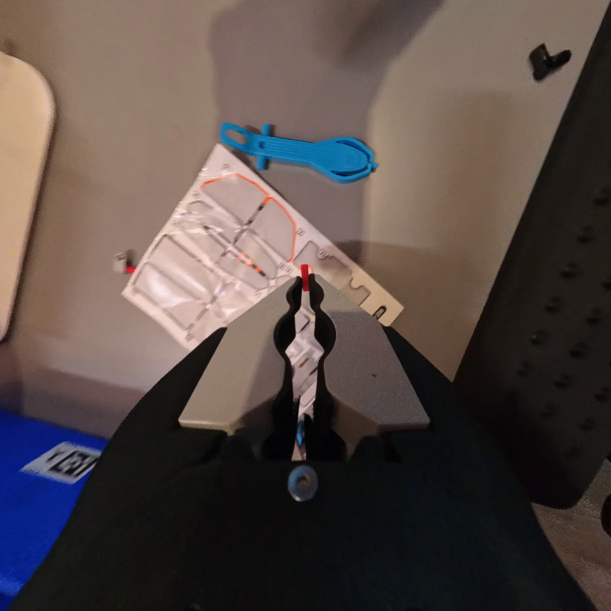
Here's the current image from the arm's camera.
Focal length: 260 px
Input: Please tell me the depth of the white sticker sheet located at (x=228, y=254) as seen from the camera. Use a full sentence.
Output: From where the picture was taken, the white sticker sheet located at (x=228, y=254) is about 19.0 cm away.
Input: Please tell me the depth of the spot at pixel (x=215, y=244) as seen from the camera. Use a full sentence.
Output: From where the picture was taken, the spot at pixel (x=215, y=244) is about 19.0 cm away.
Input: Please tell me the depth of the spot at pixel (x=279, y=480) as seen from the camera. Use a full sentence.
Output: From where the picture was taken, the spot at pixel (x=279, y=480) is about 5.0 cm away.
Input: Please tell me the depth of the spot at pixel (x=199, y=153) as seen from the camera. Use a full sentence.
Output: From where the picture was taken, the spot at pixel (x=199, y=153) is about 18.2 cm away.
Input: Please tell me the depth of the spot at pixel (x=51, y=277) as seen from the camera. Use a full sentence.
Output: From where the picture was taken, the spot at pixel (x=51, y=277) is about 20.7 cm away.
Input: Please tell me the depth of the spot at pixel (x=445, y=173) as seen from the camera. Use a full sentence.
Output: From where the picture was taken, the spot at pixel (x=445, y=173) is about 16.9 cm away.
